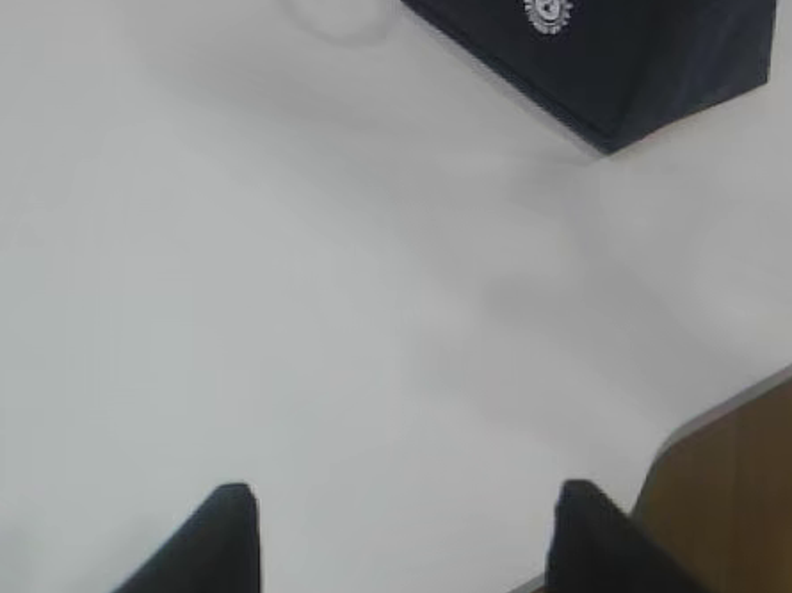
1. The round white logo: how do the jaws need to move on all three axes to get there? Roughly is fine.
0.08 m right / 0.06 m up / 0.36 m forward
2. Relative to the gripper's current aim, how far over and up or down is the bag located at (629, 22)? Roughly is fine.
0.11 m right / 0.05 m up
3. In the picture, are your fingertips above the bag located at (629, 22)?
no
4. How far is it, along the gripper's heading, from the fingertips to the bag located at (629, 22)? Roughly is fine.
around 0.32 m
